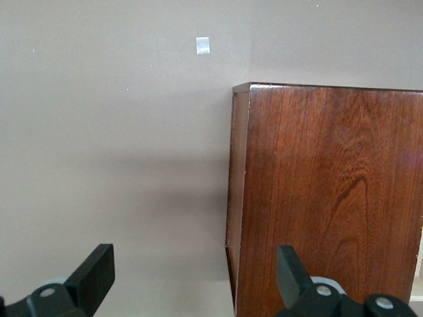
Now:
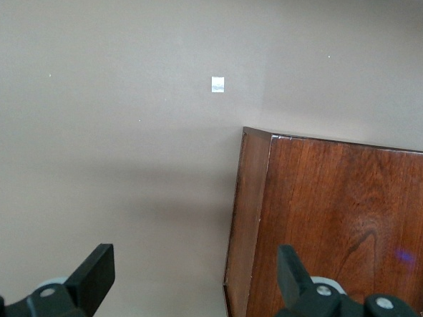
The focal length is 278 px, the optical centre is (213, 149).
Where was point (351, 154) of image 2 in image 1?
[335, 98]
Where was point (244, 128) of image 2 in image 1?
[233, 88]
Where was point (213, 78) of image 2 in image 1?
[197, 39]
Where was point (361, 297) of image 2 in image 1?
[355, 243]
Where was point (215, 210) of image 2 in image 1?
[211, 174]
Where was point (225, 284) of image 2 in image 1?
[227, 246]
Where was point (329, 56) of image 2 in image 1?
[318, 5]
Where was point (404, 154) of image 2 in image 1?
[393, 95]
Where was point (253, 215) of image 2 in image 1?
[241, 170]
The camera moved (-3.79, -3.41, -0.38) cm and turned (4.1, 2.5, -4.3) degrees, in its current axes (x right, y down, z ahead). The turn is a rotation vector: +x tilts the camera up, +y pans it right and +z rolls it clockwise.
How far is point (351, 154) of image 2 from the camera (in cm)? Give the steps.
In image 1: (335, 98)
Lens distortion: small
Without the rotation = (335, 98) rotated by (-4.1, -2.5, 4.3) degrees = (322, 128)
Shift in x = 322 - 351 = -29 px
Pixels from centre = 322 - 213 = 109 px
Depth = (focal length · move right - pixels from centre · move ahead) / shift = (278 · (-3.79) - 109 · (-0.38)) / (-29) = (-1053.62 - (-41.42)) / (-29) = -1012.2 / (-29) = 34.9 cm
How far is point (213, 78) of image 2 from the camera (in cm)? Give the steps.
In image 1: (197, 39)
Lens distortion: small
Without the rotation = (197, 39) rotated by (-4.1, -2.5, 4.3) degrees = (193, 60)
Shift in x = 193 - 213 = -20 px
Pixels from centre = 193 - 213 = -20 px
Depth = (focal length · move right - pixels from centre · move ahead) / shift = (278 · (-3.79) - (-20) · (-0.38)) / (-20) = (-1053.62 - 7.6) / (-20) = -1061.22 / (-20) = 53.1 cm
